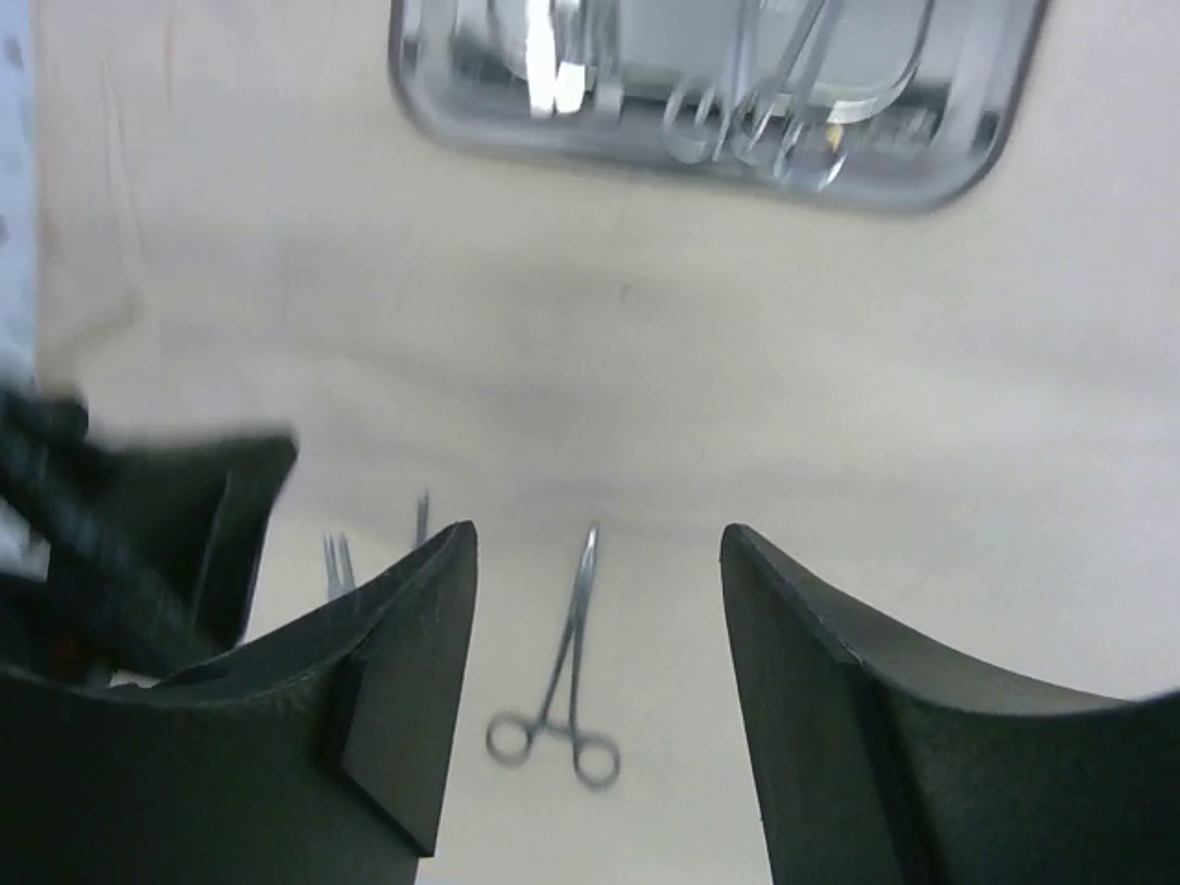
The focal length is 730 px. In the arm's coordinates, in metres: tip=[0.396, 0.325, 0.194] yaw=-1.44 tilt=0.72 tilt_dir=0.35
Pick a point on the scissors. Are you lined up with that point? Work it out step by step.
Scissors: pixel (526, 727)
Where the gripper would land if it went straight down: (678, 425)
Gap right in the picture ≈ -0.078 m
Gap up in the picture ≈ -0.160 m
Picture right, in the arm's axes = (cos(yaw), sin(yaw)) = (cos(-1.44), sin(-1.44)) = (0.130, -0.991)
Picture up, in the arm's axes = (-sin(yaw), cos(yaw)) = (0.991, 0.130)
Move = gap right × picture right + gap up × picture up = -0.078 × (0.130, -0.991) + (-0.160) × (0.991, 0.130) = (-0.169, 0.056) m
Target = tip + move = (0.396, 0.325) + (-0.169, 0.056) = (0.227, 0.381) m
Length of the move = √((-0.169)² + 0.056²) = 0.178 m
Lined up (within 0.02 m)? 0.178 ≥ 0.02, so no
